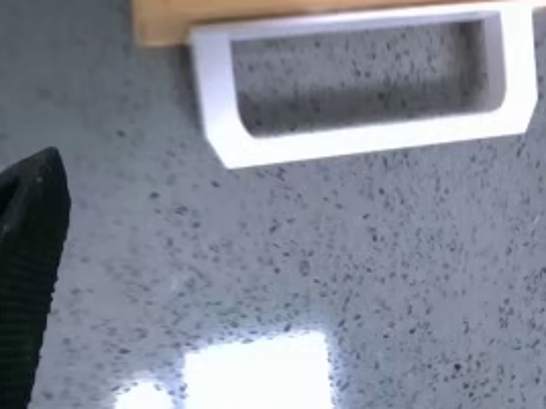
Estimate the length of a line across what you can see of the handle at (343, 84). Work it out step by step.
Real size: about 14.5 cm
Edge pixels: (201, 98), (534, 67)
Apparent size = sqrt((534 - 201)^2 + (98 - 67)^2) = 334 px
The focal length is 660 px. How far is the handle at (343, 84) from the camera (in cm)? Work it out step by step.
Depth = focal length * real size / apparent size = 660 * 14.5 / 334 = 28.7 cm
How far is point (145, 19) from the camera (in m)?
0.224
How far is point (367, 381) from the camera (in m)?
0.325
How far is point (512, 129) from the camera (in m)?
0.286
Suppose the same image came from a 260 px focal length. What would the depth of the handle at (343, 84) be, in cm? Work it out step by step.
Depth = focal length * real size / apparent size = 260 * 14.5 / 334 = 11.3 cm
